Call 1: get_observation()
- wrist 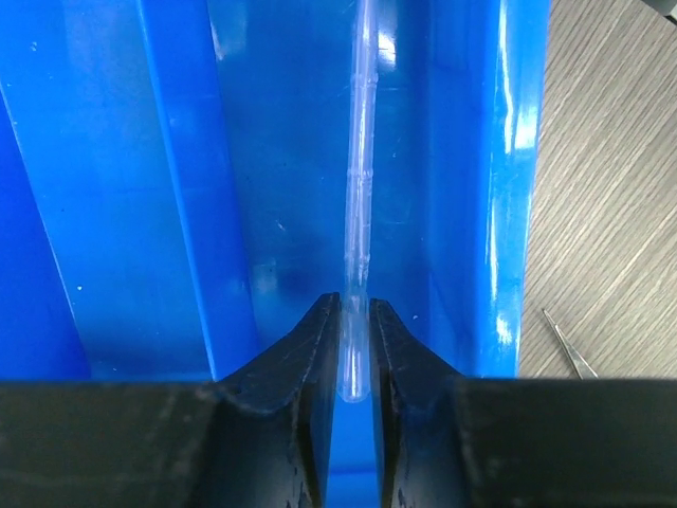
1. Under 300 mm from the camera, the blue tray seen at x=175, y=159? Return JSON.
{"answer": true}
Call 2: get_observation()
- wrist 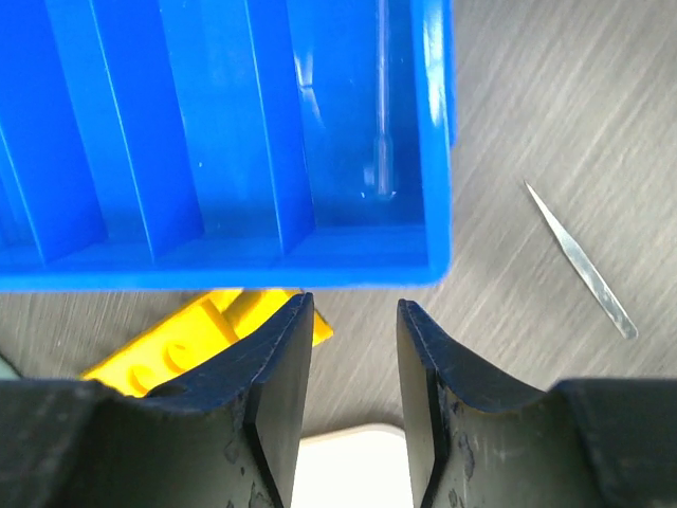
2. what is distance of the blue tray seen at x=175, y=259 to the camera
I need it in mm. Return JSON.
{"answer_mm": 271}
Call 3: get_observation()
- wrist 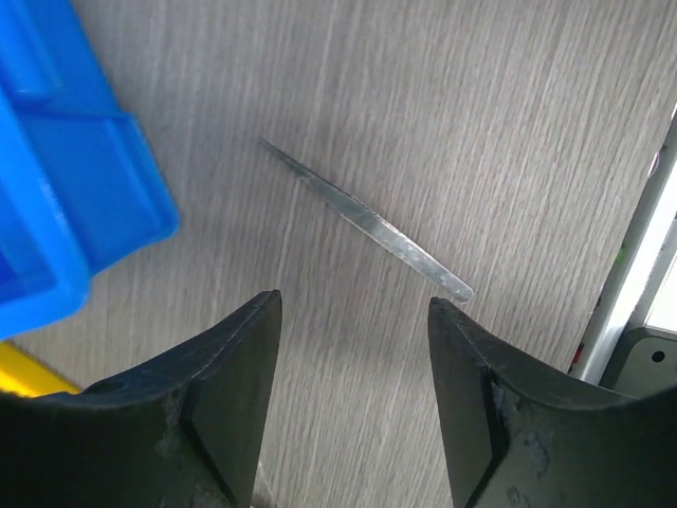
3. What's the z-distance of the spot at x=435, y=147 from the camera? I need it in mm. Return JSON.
{"answer_mm": 200}
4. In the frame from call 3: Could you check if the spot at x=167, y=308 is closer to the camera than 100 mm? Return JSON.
{"answer": false}
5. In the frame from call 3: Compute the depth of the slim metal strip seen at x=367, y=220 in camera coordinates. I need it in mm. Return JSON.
{"answer_mm": 211}
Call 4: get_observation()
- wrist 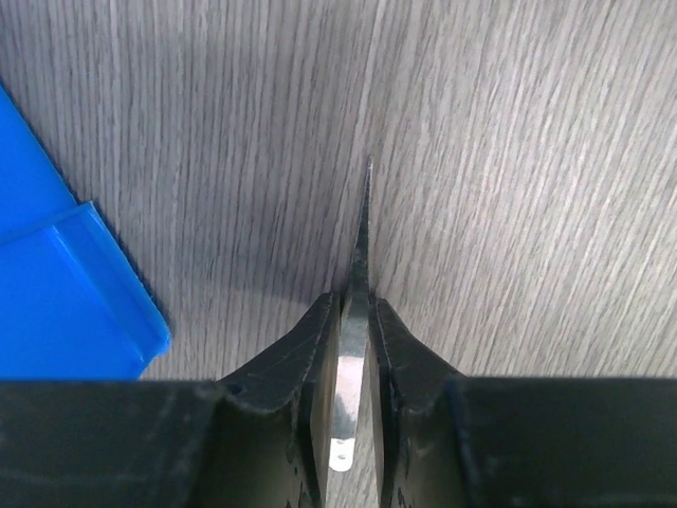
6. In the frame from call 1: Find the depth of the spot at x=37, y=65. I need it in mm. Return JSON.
{"answer_mm": 172}
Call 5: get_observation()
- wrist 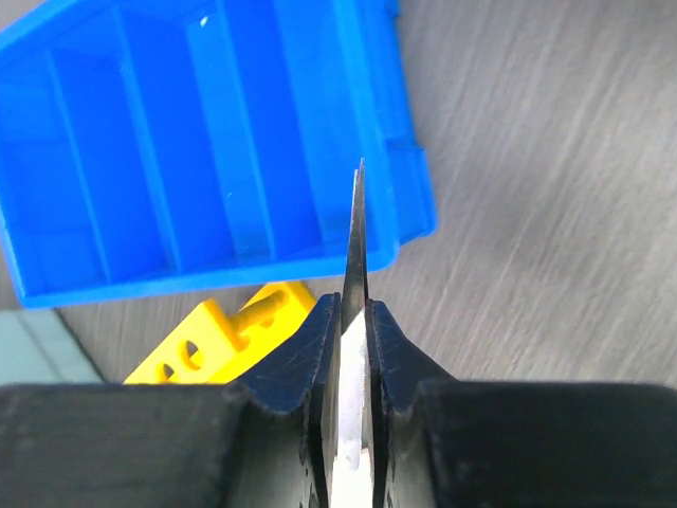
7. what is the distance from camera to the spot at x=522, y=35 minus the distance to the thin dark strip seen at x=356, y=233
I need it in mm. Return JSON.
{"answer_mm": 96}
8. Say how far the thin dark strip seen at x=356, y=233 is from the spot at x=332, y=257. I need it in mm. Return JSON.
{"answer_mm": 84}
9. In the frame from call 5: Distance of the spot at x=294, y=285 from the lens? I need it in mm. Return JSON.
{"answer_mm": 344}
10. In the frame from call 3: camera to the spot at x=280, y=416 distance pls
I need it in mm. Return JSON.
{"answer_mm": 246}
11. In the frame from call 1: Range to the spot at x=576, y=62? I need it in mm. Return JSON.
{"answer_mm": 170}
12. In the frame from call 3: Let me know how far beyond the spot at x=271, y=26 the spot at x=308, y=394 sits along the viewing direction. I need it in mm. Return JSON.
{"answer_mm": 50}
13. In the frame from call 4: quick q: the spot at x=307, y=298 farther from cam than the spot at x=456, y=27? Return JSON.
{"answer": true}
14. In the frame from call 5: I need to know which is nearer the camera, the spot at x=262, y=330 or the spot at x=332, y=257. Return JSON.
{"answer": "spot at x=332, y=257"}
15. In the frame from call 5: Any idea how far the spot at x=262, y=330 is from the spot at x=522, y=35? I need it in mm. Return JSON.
{"answer_mm": 263}
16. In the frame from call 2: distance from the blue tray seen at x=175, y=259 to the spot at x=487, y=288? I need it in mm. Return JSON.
{"answer_mm": 195}
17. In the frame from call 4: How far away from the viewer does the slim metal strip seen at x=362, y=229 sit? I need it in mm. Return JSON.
{"answer_mm": 141}
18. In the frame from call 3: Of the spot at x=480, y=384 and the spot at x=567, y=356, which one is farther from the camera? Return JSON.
{"answer": "spot at x=567, y=356"}
